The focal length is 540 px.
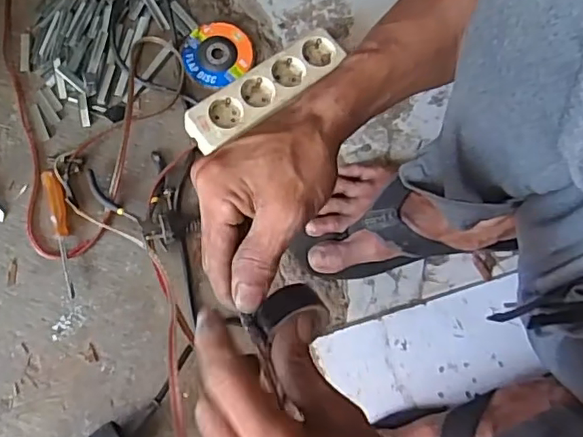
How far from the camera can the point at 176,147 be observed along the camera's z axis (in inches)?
24.39

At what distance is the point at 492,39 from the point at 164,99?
1.437 feet

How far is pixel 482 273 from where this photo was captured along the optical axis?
651 mm

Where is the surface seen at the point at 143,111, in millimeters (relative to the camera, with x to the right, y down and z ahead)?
(-181, -130, 630)

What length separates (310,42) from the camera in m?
0.642

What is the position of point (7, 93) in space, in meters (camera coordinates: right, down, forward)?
(-0.345, -0.150, 0.595)

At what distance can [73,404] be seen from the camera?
1.815ft

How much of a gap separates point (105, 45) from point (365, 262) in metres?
0.393

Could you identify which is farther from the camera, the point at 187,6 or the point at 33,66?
the point at 187,6

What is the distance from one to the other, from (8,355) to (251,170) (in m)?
0.397

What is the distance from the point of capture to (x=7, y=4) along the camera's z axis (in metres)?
0.605

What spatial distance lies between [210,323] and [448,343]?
0.401 m

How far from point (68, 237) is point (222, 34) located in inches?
12.18

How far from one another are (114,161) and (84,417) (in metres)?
0.272

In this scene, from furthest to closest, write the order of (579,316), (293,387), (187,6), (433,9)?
1. (187,6)
2. (579,316)
3. (433,9)
4. (293,387)

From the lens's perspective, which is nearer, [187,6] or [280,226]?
[280,226]

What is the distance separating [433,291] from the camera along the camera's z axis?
0.638 meters

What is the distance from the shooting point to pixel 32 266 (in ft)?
1.861

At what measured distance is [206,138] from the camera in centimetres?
58.3

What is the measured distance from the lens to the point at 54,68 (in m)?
0.596

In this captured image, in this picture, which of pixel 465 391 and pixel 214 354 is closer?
pixel 214 354

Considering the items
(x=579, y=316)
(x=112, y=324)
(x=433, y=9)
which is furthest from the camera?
(x=112, y=324)

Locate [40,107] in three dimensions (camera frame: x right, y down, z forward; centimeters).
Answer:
(-30.1, -13.2, 59.7)
